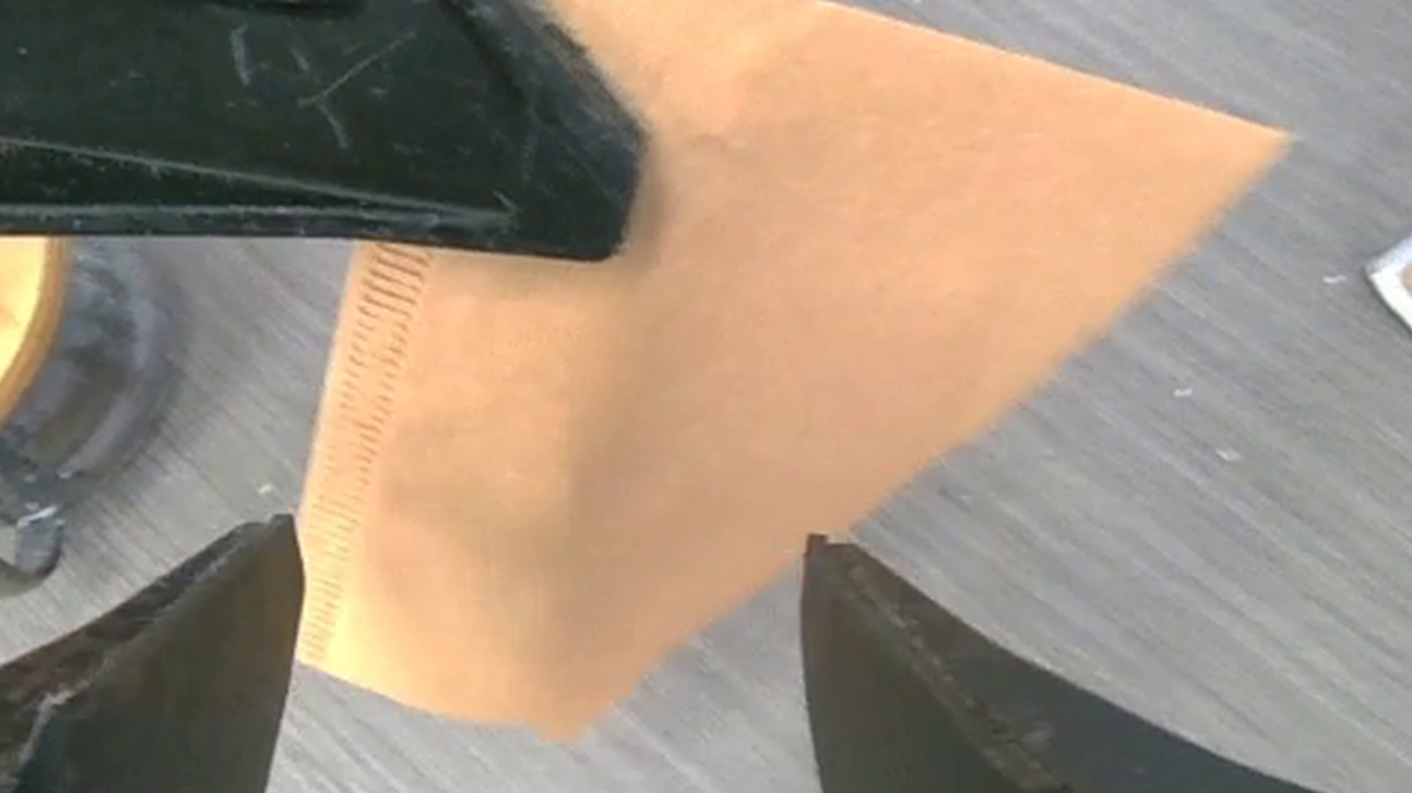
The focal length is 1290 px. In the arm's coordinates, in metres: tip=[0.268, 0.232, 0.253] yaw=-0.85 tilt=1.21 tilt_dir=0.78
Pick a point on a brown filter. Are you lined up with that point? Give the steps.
Brown filter: pixel (601, 426)
Where the gripper would land if it went straight down: (571, 594)
Gap right in the picture ≈ 0.007 m
Gap up in the picture ≈ 0.017 m
Picture right, in the arm's axes = (cos(yaw), sin(yaw)) = (cos(-0.85), sin(-0.85)) = (0.660, -0.751)
Picture up, in the arm's axes = (-sin(yaw), cos(yaw)) = (0.751, 0.660)
Move = gap right * picture right + gap up * picture up = 0.007 * (0.660, -0.751) + 0.017 * (0.751, 0.660) = (0.017, 0.006) m
Target = tip + move = (0.268, 0.232) + (0.017, 0.006) = (0.285, 0.238) m
Distance to move = sqrt(0.017^2 + 0.006^2) = 0.018 m
Lined up (within 0.02 m)? 0.018 < 0.02, so yes
